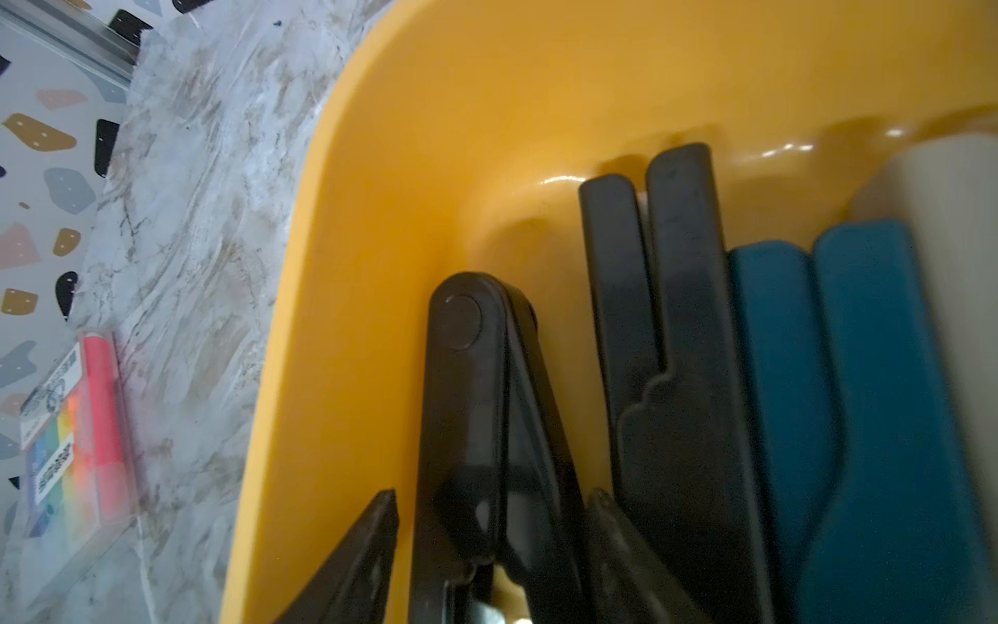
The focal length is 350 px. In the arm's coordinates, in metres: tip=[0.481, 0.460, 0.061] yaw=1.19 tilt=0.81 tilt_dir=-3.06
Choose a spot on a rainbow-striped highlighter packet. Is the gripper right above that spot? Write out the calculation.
Rainbow-striped highlighter packet: at (81, 432)
Going straight down, the gripper lands at: (494, 509)
Error right in the image: about -0.292 m
Error up in the image: about 0.007 m
Image right, in the arm's axes = (cos(yaw), sin(yaw)) = (cos(1.19), sin(1.19)) = (0.372, 0.928)
Image up, in the arm's axes = (-sin(yaw), cos(yaw)) = (-0.928, 0.372)
Move = error right * image right + error up * image up = -0.292 * (0.372, 0.928) + 0.007 * (-0.928, 0.372) = (-0.115, -0.268) m
Goal = tip + move = (0.481, 0.460) + (-0.115, -0.268) = (0.366, 0.192) m
Distance to move = sqrt((-0.115)^2 + (-0.268)^2) = 0.292 m
Lined up (within 0.02 m)? 0.292 >= 0.02, so no
